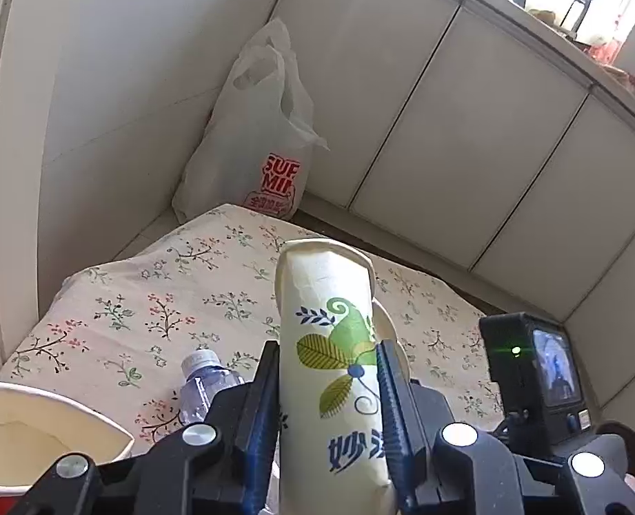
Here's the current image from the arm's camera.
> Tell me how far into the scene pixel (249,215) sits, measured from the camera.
~608 millimetres
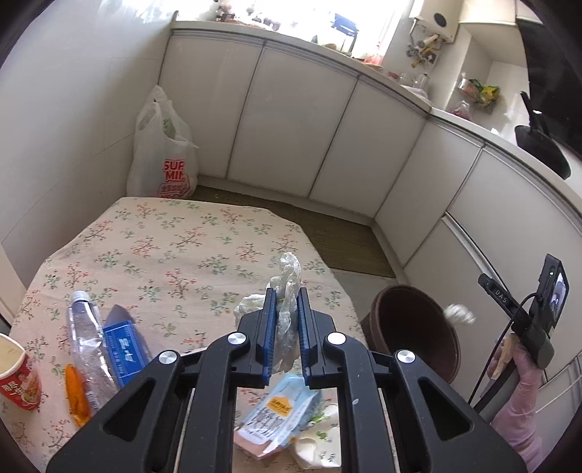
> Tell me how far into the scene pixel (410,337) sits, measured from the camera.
~502 millimetres
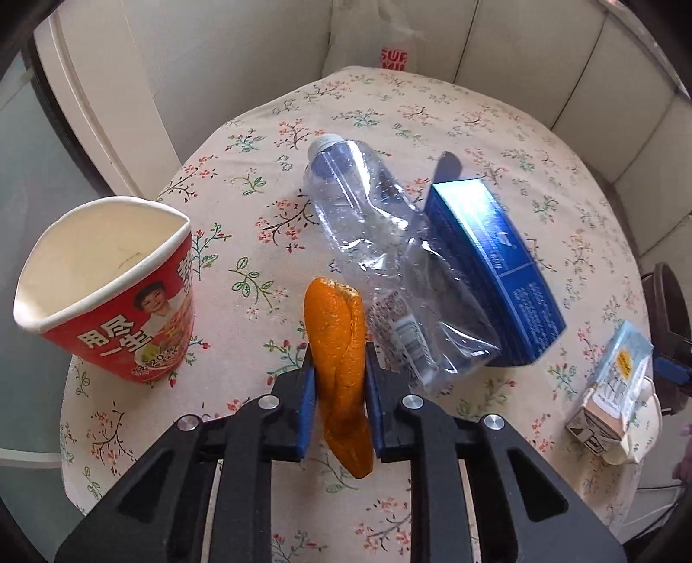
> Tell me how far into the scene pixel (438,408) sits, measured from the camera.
~73 millimetres
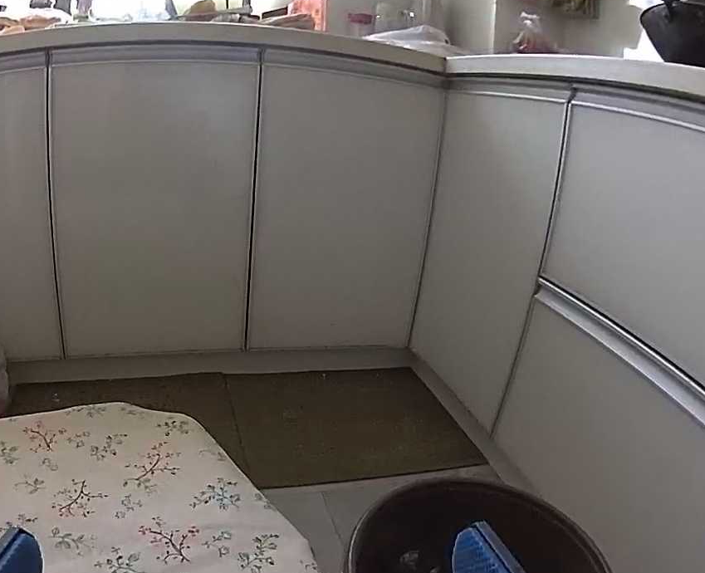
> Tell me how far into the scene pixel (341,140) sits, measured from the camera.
~1048 millimetres
